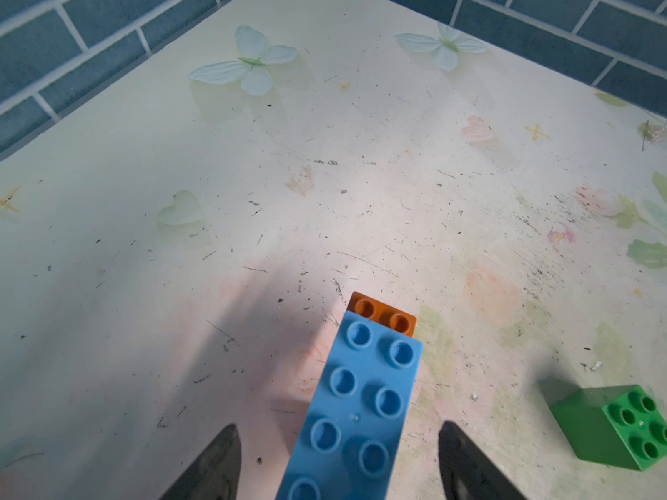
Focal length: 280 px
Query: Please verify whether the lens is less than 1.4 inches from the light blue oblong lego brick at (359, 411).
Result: no
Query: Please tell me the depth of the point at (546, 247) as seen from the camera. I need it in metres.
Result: around 0.234 metres
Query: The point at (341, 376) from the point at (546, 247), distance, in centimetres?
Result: around 23.2 centimetres
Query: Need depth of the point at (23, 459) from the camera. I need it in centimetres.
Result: around 15.3 centimetres
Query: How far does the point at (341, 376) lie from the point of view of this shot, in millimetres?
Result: around 90 millimetres
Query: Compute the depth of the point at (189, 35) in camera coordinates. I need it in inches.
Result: around 12.7 inches
